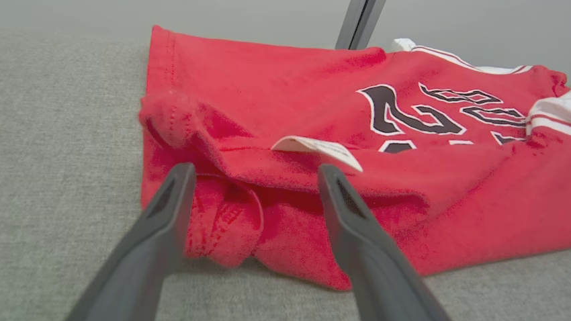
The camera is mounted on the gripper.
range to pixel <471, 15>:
64.7cm
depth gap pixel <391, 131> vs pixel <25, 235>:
9.4cm
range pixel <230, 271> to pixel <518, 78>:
36.8cm
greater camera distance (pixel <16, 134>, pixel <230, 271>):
pixel <16, 134>
